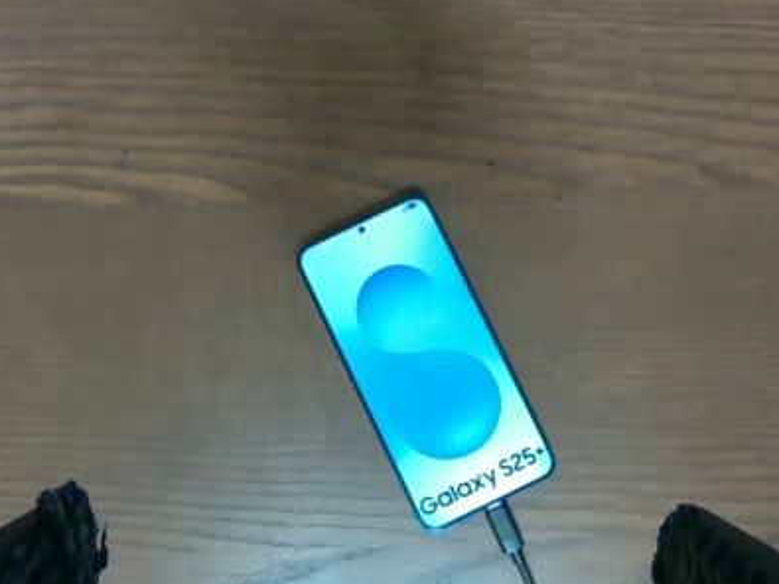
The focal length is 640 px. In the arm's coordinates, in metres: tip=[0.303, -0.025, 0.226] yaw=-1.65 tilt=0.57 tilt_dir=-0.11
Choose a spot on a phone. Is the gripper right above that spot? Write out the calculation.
Phone: pixel (458, 427)
Going straight down, the gripper lands at: (365, 433)
Offset right in the picture ≈ 0.047 m
Offset up in the picture ≈ 0.004 m
Picture right, in the arm's axes = (cos(yaw), sin(yaw)) = (cos(-1.65), sin(-1.65)) = (-0.079, -0.997)
Picture up, in the arm's axes = (-sin(yaw), cos(yaw)) = (0.997, -0.079)
Move = offset right * picture right + offset up * picture up = 0.047 * (-0.079, -0.997) + 0.004 * (0.997, -0.079) = (0.000, -0.047) m
Goal = tip + move = (0.303, -0.025) + (0.000, -0.047) = (0.303, -0.072) m
Length of the move = sqrt(0.000^2 + (-0.047)^2) = 0.047 m
Lined up (within 0.02 m)? 0.047 >= 0.02, so no
